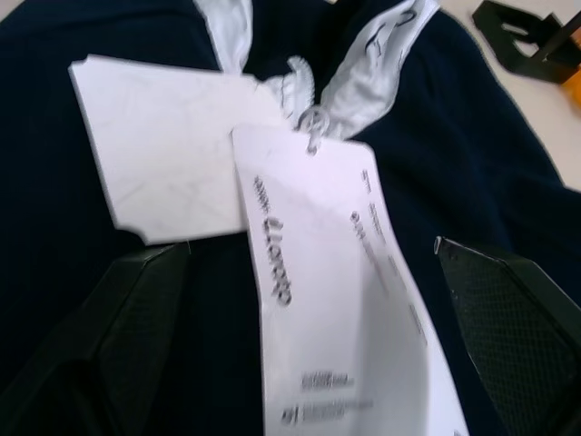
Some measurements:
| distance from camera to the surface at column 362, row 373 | 10 cm. |
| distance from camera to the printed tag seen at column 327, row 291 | 10 cm. |
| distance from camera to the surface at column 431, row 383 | 10 cm. |
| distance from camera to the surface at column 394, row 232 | 14 cm. |
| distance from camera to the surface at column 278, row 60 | 17 cm. |
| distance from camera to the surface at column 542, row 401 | 6 cm. |
